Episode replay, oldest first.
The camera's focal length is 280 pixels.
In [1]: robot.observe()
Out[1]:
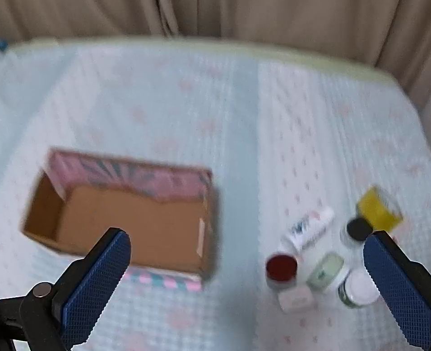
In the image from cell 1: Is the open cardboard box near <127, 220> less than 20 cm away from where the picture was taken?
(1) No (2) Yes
(1)

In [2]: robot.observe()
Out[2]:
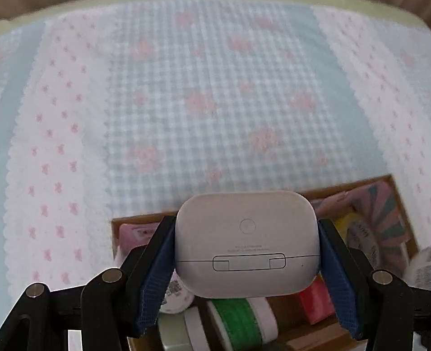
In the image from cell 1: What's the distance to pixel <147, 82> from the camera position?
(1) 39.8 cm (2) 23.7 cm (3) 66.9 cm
(3)

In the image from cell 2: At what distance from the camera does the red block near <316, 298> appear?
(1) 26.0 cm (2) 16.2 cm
(1)

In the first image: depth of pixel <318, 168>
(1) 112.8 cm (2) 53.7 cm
(2)

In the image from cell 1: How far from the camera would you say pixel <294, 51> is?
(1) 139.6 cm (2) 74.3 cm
(2)

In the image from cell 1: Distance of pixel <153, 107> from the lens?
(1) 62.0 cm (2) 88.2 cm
(1)

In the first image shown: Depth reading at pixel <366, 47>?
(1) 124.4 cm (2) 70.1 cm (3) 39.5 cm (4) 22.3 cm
(2)

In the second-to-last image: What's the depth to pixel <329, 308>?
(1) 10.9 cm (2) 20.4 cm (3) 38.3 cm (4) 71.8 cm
(3)

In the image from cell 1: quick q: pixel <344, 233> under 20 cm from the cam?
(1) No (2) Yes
(1)

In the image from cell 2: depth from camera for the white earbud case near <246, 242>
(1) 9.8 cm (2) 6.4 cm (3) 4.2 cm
(1)

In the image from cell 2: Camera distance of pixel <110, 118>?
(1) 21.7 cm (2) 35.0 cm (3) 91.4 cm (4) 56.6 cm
(2)

